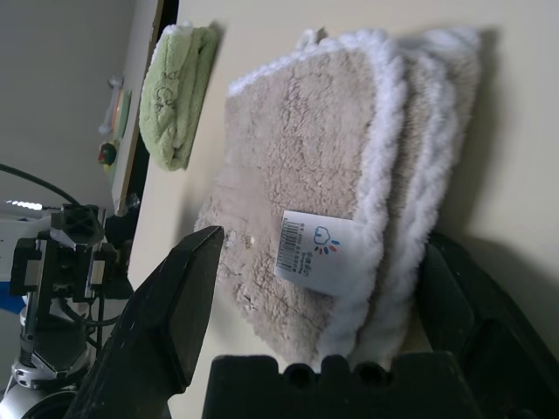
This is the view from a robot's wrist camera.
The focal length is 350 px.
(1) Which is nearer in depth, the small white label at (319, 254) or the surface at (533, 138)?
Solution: The surface at (533, 138)
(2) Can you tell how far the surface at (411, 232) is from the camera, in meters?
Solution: ~0.104 meters
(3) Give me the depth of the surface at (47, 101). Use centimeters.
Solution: ~173.9 centimeters
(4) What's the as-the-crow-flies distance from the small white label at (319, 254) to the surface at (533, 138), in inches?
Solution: ~2.8 inches
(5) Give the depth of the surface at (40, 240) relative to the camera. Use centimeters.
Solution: ~26.3 centimeters
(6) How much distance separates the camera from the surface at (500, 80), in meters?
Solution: ~0.105 meters
